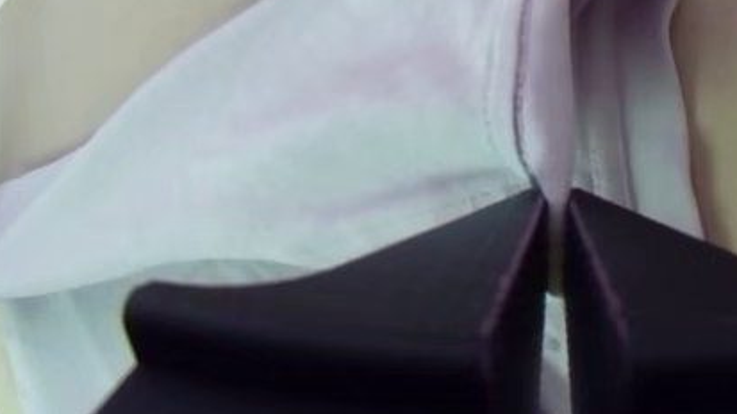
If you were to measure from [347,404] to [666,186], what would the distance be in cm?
11.8

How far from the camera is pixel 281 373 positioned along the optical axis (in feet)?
0.149

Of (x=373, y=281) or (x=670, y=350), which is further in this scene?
(x=373, y=281)

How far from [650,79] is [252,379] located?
124 millimetres

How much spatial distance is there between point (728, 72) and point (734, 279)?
0.320ft

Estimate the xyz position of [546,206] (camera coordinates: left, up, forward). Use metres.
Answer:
(-0.029, 0.000, 0.098)

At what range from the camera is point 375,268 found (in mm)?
68

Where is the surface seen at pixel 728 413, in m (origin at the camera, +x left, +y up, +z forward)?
(-0.024, -0.017, 0.038)

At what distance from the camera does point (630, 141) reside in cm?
13.7

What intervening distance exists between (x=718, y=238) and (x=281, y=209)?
0.449ft

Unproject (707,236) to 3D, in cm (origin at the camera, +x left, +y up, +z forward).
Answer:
(-8.3, -1.1, 13.7)

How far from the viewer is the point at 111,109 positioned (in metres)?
0.329

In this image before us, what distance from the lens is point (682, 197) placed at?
136 mm

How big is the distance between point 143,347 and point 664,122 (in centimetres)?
12.8

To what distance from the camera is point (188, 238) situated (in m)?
0.251

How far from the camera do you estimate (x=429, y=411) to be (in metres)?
0.044

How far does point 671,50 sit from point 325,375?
0.420 ft

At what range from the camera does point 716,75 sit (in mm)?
130

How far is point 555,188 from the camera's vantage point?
0.104 meters
